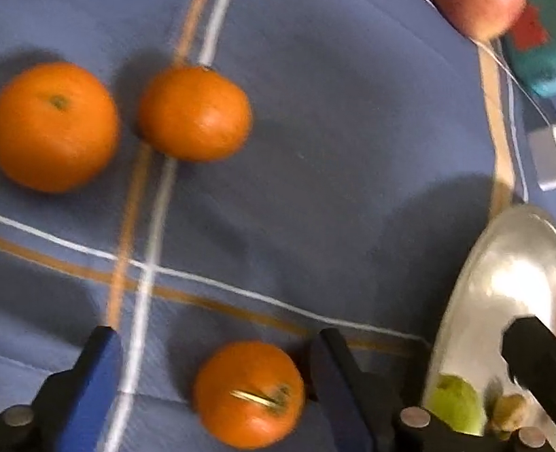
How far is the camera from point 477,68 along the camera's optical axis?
0.875 ft

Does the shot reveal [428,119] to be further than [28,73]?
Yes

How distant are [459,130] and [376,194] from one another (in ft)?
0.291

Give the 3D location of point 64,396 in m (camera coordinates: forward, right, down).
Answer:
(0.078, -0.046, 0.038)

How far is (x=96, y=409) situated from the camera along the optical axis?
0.291ft

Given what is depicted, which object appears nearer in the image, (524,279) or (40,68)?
(40,68)

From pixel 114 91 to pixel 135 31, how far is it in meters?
0.028

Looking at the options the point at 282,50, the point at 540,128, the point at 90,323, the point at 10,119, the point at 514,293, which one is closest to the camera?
the point at 10,119

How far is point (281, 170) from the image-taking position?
0.543 feet

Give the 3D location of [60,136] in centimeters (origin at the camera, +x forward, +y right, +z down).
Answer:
(9.9, -5.7, -2.4)

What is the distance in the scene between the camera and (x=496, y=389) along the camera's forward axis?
237 millimetres

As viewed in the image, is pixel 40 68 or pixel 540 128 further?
pixel 540 128

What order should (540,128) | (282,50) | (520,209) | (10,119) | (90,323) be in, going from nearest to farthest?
(10,119) < (90,323) < (282,50) < (520,209) < (540,128)

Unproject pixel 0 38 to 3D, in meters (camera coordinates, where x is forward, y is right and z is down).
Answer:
(0.113, -0.096, -0.068)

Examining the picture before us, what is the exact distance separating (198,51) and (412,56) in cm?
13.5

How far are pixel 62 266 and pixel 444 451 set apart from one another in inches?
4.63

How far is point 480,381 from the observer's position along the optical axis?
8.94 inches

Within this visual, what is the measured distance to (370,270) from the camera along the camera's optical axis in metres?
0.183

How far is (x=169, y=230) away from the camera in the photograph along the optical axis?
139mm

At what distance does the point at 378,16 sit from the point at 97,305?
0.209 meters

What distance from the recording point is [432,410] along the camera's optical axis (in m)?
0.163

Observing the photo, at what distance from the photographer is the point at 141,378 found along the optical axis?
0.127 meters

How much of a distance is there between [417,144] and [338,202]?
6.7 cm
